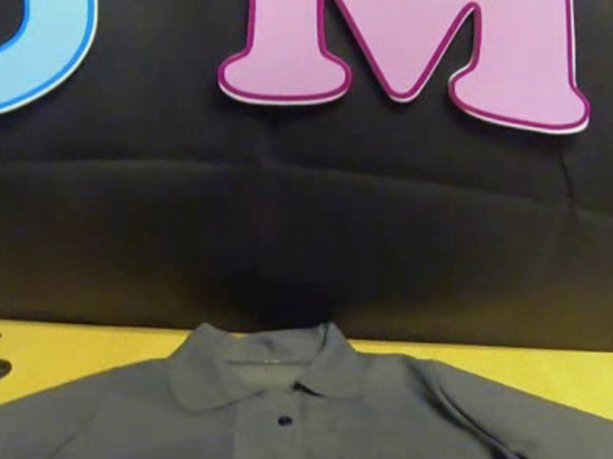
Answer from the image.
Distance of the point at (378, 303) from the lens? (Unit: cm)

approximately 57.6 centimeters

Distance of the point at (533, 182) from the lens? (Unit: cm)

approximately 48.6 centimeters

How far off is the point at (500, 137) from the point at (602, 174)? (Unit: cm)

approximately 12.9 centimeters

